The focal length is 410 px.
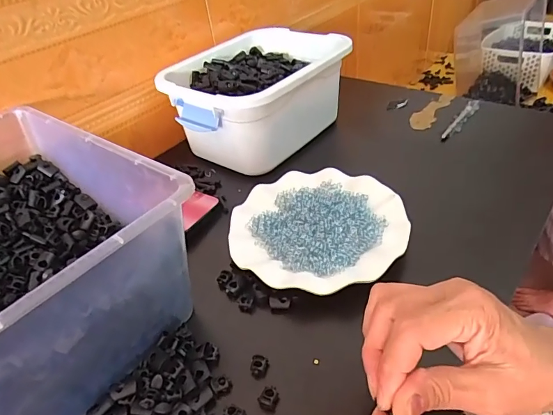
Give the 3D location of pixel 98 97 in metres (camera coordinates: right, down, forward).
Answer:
(-0.229, -0.142, 0.525)

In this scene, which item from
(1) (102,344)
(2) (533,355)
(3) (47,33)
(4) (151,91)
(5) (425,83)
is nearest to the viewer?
(2) (533,355)

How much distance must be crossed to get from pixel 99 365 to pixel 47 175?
23.6 centimetres

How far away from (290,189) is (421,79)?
922 mm

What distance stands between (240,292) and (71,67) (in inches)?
13.30

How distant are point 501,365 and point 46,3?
53.2cm

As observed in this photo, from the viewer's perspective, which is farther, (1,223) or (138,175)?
(1,223)

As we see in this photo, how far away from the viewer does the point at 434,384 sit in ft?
0.721

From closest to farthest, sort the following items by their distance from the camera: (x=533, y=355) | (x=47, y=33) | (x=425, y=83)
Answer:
(x=533, y=355)
(x=47, y=33)
(x=425, y=83)

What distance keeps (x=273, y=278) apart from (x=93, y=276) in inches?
6.69

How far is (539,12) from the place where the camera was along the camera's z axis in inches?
47.99

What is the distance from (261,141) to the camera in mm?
523

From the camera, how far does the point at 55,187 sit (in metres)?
0.436

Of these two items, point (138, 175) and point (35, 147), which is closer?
point (138, 175)

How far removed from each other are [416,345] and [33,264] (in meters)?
0.343

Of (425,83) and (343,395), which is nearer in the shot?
(343,395)

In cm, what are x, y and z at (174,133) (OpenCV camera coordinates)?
(-15.1, -11.0, 60.4)

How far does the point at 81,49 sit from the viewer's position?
1.605 feet

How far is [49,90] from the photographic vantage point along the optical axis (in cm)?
47.7

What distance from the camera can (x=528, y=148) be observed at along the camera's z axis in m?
0.581

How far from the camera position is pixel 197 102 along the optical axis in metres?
0.510

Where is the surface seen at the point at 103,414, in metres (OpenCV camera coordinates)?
(-0.132, 0.158, 0.311)

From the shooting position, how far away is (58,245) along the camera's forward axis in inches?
15.65
